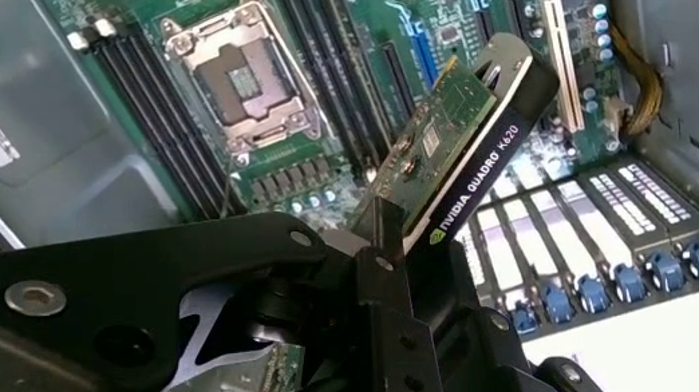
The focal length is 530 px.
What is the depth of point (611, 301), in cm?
28.6
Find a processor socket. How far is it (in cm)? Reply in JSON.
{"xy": [239, 62], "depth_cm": 33.5}
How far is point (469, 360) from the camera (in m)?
0.108
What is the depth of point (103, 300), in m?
0.074
